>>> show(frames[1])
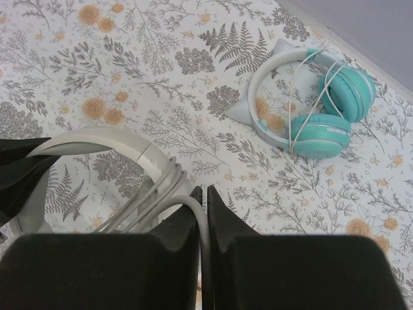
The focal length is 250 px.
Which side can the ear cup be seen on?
Right.
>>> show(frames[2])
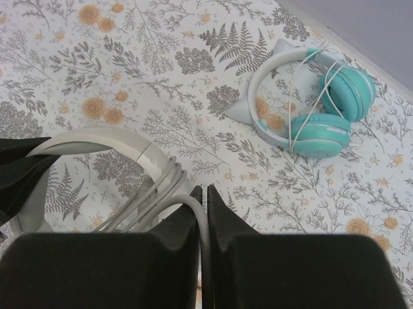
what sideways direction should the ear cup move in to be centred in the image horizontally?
Left.
